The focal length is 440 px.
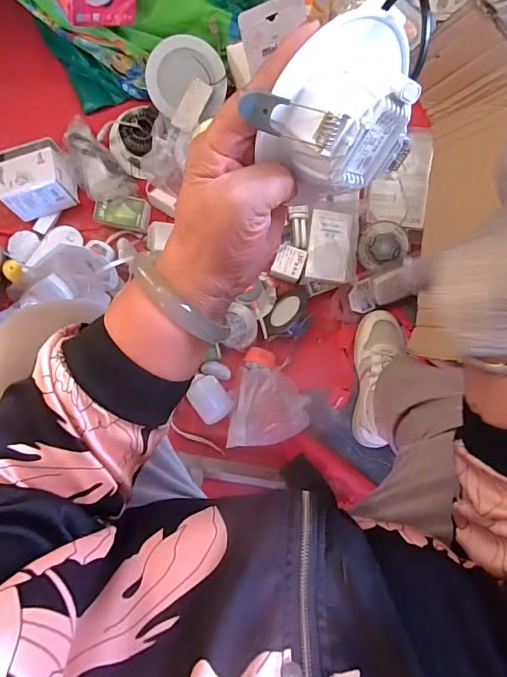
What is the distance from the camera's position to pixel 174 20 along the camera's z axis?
0.71 m

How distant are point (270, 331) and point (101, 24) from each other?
0.56 m

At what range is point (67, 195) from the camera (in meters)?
0.73

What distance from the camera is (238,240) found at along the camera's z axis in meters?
0.23

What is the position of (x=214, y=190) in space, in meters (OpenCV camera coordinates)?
(-0.019, -0.074, 0.216)

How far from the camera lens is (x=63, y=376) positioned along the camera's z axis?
265mm

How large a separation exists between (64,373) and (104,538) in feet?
0.31

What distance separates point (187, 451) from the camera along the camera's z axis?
30.88 inches

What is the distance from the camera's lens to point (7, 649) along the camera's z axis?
0.553 ft

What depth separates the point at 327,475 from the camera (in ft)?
2.70

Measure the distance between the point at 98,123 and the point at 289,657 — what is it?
844 mm

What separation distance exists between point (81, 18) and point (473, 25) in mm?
554

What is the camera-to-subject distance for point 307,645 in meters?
0.21

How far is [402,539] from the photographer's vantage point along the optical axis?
0.30m

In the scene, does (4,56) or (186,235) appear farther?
(4,56)

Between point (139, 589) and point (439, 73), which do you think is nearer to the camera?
point (139, 589)

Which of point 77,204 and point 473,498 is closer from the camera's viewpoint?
point 473,498

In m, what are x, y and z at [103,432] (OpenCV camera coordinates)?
(-0.089, 0.055, 0.271)

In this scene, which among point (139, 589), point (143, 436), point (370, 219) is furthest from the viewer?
point (370, 219)

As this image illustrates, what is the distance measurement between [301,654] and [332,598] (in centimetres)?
3.6

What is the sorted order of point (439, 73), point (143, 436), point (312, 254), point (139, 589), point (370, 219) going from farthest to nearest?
1. point (370, 219)
2. point (312, 254)
3. point (439, 73)
4. point (143, 436)
5. point (139, 589)

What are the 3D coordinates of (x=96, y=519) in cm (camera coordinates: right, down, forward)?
(-10.0, 11.5, 29.5)

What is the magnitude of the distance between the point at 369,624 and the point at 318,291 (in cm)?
59.2
